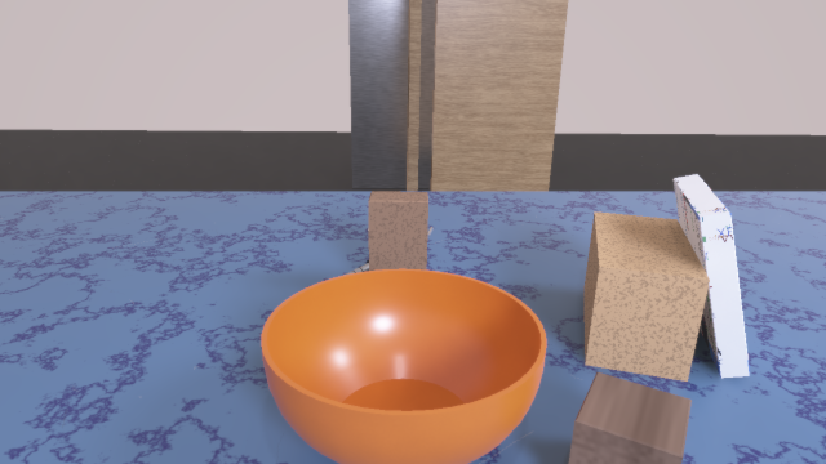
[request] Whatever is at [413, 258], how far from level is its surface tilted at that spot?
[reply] About 90°.
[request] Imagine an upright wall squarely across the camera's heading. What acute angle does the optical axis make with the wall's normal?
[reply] About 20°.
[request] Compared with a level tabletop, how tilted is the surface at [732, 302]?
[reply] About 90°.
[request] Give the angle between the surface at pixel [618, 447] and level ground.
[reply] About 90°.
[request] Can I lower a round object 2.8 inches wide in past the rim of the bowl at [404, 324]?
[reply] Yes.
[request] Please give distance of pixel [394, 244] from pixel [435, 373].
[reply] About 4.7 inches.
